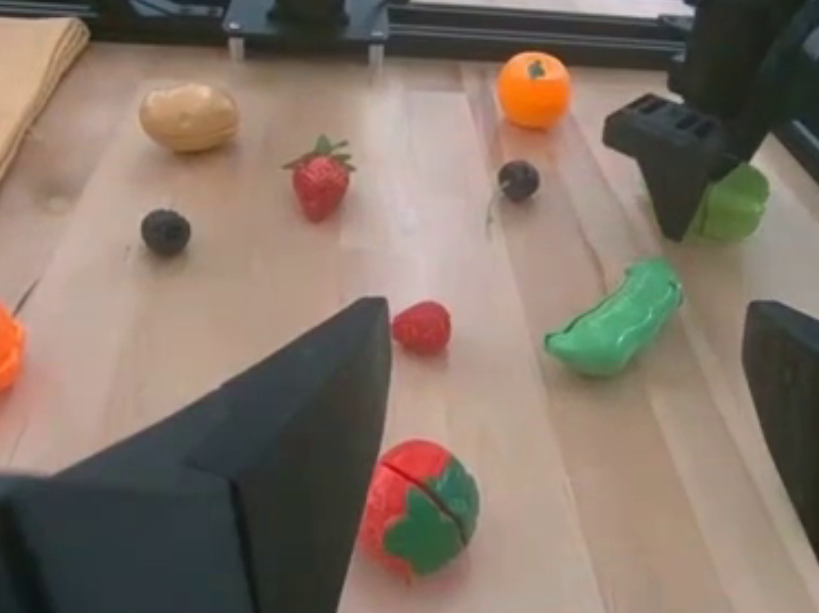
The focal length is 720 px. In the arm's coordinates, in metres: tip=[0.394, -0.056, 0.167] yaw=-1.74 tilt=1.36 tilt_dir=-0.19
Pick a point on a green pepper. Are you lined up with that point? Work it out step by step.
Green pepper: at (614, 329)
Going straight down, the gripper lands: below the picture
Error right in the picture ≈ 0.066 m
Error up in the picture ≈ 0.170 m
Picture right, in the arm's axes = (cos(yaw), sin(yaw)) = (cos(-1.74), sin(-1.74)) = (-0.168, -0.986)
Picture up, in the arm's axes = (-sin(yaw), cos(yaw)) = (0.986, -0.168)
Move = error right × picture right + error up × picture up = 0.066 × (-0.168, -0.986) + 0.170 × (0.986, -0.168) = (0.157, -0.094) m
Target = tip + move = (0.394, -0.056) + (0.157, -0.094) = (0.551, -0.150) m
Distance to move = √(0.157² + (-0.094)²) = 0.183 m
Lined up (within 0.02 m)? 0.183 ≥ 0.02, so no
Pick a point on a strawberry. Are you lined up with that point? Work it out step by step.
Strawberry: at (321, 170)
Going straight down, the gripper lands: below the picture
Error right in the picture ≈ -0.089 m
Error up in the picture ≈ 0.269 m
Picture right, in the arm's axes = (cos(yaw), sin(yaw)) = (cos(-1.74), sin(-1.74)) = (-0.168, -0.986)
Picture up, in the arm's axes = (-sin(yaw), cos(yaw)) = (0.986, -0.168)
Move = error right × picture right + error up × picture up = -0.089 × (-0.168, -0.986) + 0.269 × (0.986, -0.168) = (0.280, 0.043) m
Target = tip + move = (0.394, -0.056) + (0.280, 0.043) = (0.674, -0.013) m
Distance to move = √(0.280² + 0.043²) = 0.283 m
Lined up (within 0.02 m)? 0.283 ≥ 0.02, so no
